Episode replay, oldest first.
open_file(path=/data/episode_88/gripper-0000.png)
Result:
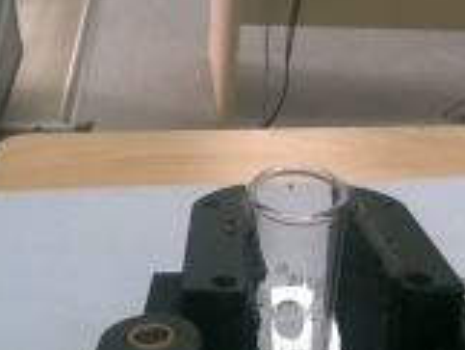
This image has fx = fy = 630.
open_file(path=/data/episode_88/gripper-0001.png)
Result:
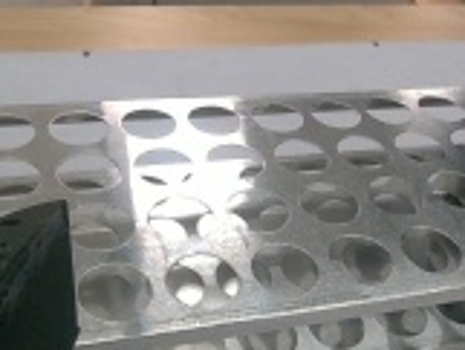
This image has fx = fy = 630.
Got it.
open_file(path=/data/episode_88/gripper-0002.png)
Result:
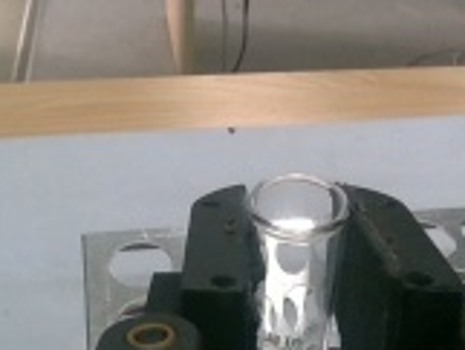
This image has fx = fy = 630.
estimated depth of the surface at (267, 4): 2.22m
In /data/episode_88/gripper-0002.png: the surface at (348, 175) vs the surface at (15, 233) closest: the surface at (15, 233)
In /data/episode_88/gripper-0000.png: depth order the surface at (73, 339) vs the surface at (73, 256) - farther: the surface at (73, 256)
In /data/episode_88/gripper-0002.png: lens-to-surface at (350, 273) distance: 0.10m
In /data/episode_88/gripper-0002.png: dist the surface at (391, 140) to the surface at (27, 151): 0.21m
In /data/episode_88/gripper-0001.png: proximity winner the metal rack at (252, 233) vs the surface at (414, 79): the metal rack at (252, 233)
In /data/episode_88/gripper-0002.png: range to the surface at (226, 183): 0.34m
